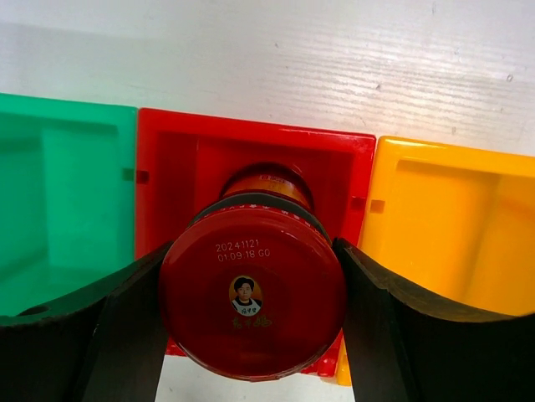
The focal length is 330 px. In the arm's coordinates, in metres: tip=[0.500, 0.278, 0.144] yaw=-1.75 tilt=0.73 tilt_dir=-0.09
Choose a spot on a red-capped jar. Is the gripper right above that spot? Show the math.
Red-capped jar: pixel (252, 301)
Spot straight below the gripper: (257, 246)
Gap right in the picture ~ 0.004 m
Gap up in the picture ~ -0.005 m
Picture right, in the arm's axes = (cos(yaw), sin(yaw)) = (cos(-1.75), sin(-1.75)) = (-0.178, -0.984)
Picture up, in the arm's axes = (-sin(yaw), cos(yaw)) = (0.984, -0.178)
Move = gap right * picture right + gap up * picture up = 0.004 * (-0.178, -0.984) + (-0.005) * (0.984, -0.178) = (-0.006, -0.003) m
Goal = tip + move = (0.500, 0.278) + (-0.006, -0.003) = (0.494, 0.275) m
Distance to move = sqrt((-0.006)**2 + (-0.003)**2) = 0.007 m
Lined up (within 0.02 m)? 0.007 < 0.02, so yes
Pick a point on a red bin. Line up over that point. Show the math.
Red bin: pixel (167, 134)
Spot straight below the gripper: (257, 246)
Gap right in the picture ~ -0.048 m
Gap up in the picture ~ 0.051 m
Picture right, in the arm's axes = (cos(yaw), sin(yaw)) = (cos(-1.75), sin(-1.75)) = (-0.178, -0.984)
Picture up, in the arm's axes = (-sin(yaw), cos(yaw)) = (0.984, -0.178)
Move = gap right * picture right + gap up * picture up = -0.048 * (-0.178, -0.984) + 0.051 * (0.984, -0.178) = (0.059, 0.038) m
Goal = tip + move = (0.500, 0.278) + (0.059, 0.038) = (0.559, 0.316) m
Distance to move = sqrt(0.059**2 + 0.038**2) = 0.070 m
Lined up already (within 0.02 m)? 0.070 >= 0.02, so no
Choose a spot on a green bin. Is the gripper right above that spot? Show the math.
Green bin: pixel (50, 109)
Spot straight below the gripper: (257, 246)
Gap right in the picture ~ -0.109 m
Gap up in the picture ~ 0.066 m
Picture right, in the arm's axes = (cos(yaw), sin(yaw)) = (cos(-1.75), sin(-1.75)) = (-0.178, -0.984)
Picture up, in the arm's axes = (-sin(yaw), cos(yaw)) = (0.984, -0.178)
Move = gap right * picture right + gap up * picture up = -0.109 * (-0.178, -0.984) + 0.066 * (0.984, -0.178) = (0.084, 0.096) m
Goal = tip + move = (0.500, 0.278) + (0.084, 0.096) = (0.584, 0.374) m
Distance to move = sqrt(0.084**2 + 0.096**2) = 0.128 m
Lined up (within 0.02 m)? 0.128 >= 0.02, so no
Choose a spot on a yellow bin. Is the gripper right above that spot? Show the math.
Yellow bin: pixel (451, 151)
Spot straight below the gripper: (257, 246)
Gap right in the picture ~ 0.092 m
Gap up in the picture ~ 0.041 m
Picture right, in the arm's axes = (cos(yaw), sin(yaw)) = (cos(-1.75), sin(-1.75)) = (-0.178, -0.984)
Picture up, in the arm's axes = (-sin(yaw), cos(yaw)) = (0.984, -0.178)
Move = gap right * picture right + gap up * picture up = 0.092 * (-0.178, -0.984) + 0.041 * (0.984, -0.178) = (0.024, -0.098) m
Goal = tip + move = (0.500, 0.278) + (0.024, -0.098) = (0.524, 0.180) m
Distance to move = sqrt(0.024**2 + (-0.098)**2) = 0.101 m
Lined up (within 0.02 m)? 0.101 >= 0.02, so no
